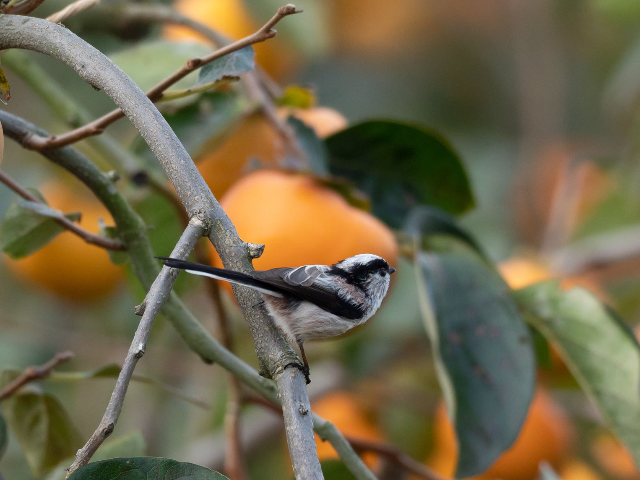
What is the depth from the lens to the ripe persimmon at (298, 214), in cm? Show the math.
Opposite edges: (239, 237), (390, 230)
Physical size parallel to the image plane ≈ 7.9 cm
Size in the image = √((390 - 239)² + (237 - 230)²) = 151 px
Focal length ≈ 11020 px
Depth = focal length · physical size / size in the image = 11020 · 7.9 / 151 = 576.5 cm
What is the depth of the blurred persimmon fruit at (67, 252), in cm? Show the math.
Opposite edges: (9, 259), (99, 299)
Physical size parallel to the image plane ≈ 5.5 cm
Size in the image = √((99 - 9)² + (299 - 259)²) = 98 px
Depth = focal length · physical size / size in the image = 11020 · 5.5 / 98 = 618.5 cm
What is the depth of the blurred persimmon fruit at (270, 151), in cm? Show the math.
Opposite edges: (208, 186), (338, 111)
Physical size parallel to the image plane ≈ 7.9 cm
Size in the image = √((338 - 208)² + (186 - 111)²) = 150 px
Depth = focal length · physical size / size in the image = 11020 · 7.9 / 150 = 580.4 cm
